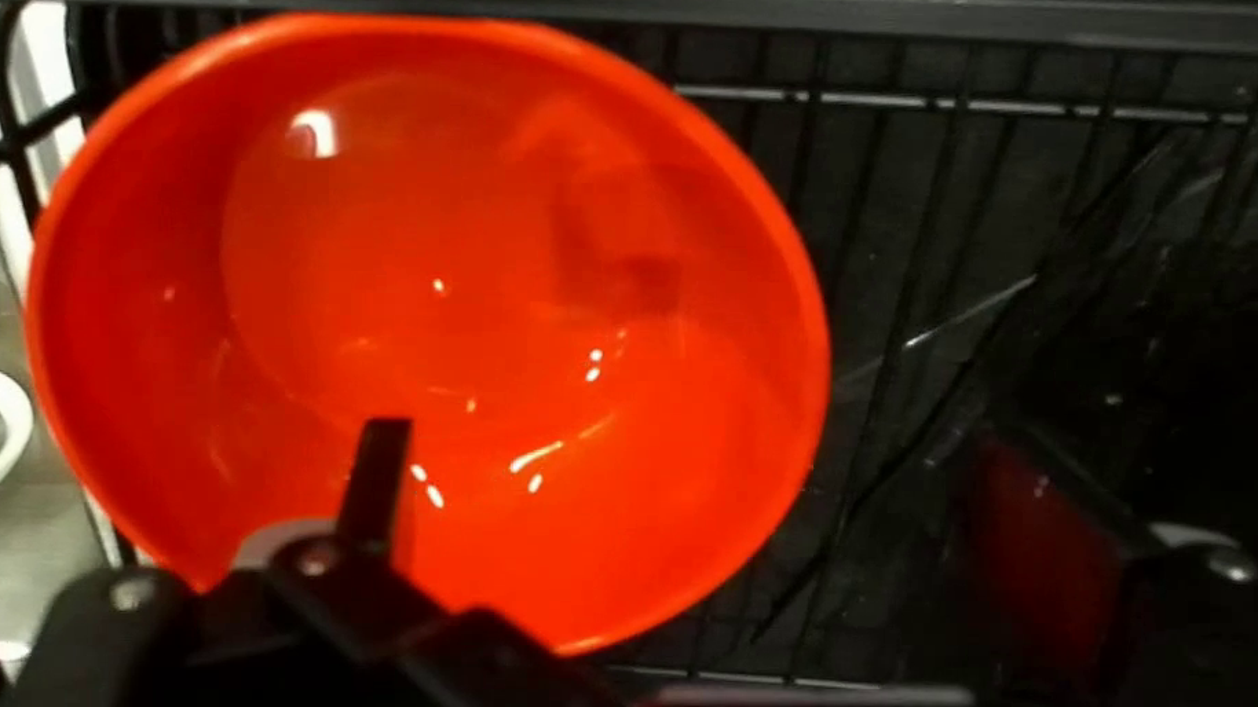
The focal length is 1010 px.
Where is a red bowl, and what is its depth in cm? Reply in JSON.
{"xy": [398, 215], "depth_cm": 20.7}
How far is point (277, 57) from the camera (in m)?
0.161
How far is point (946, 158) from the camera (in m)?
0.198
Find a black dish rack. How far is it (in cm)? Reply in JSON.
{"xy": [1009, 112], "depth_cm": 20.6}
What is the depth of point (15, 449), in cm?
42.2
